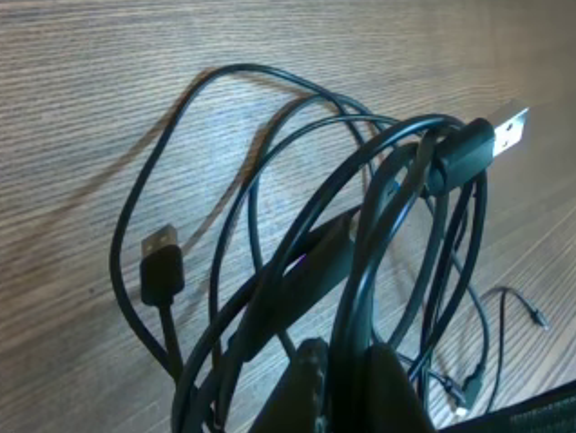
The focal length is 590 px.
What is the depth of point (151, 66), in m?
0.238
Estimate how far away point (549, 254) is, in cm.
56.1
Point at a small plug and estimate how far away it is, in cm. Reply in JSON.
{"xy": [162, 259], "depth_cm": 23.5}
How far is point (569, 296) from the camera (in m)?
0.593
